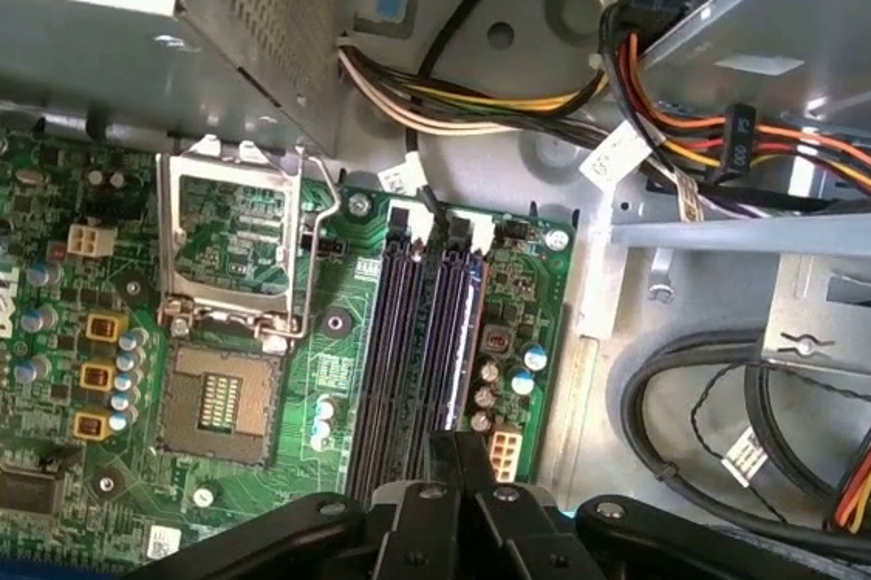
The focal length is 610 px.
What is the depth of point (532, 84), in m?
0.225
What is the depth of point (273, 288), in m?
0.221
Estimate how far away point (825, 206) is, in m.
0.213
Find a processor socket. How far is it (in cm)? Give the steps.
Pixel: (228, 401)
Edges: (165, 395), (273, 412)
Size in the image = sqrt((273 - 165)^2 + (412 - 395)^2) = 109 px
True size: about 4.0 cm
Depth = focal length * true size / size in the image = 610 * 4.0 / 109 = 22.4 cm
